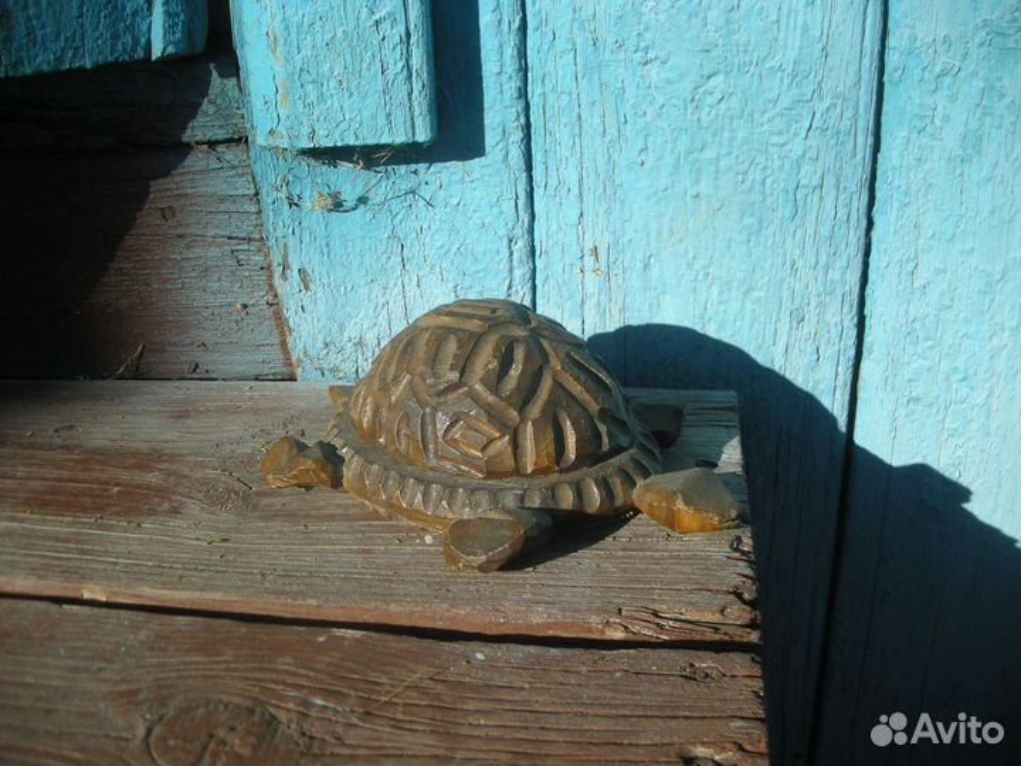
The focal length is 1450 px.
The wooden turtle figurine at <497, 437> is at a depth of 710 millimeters.
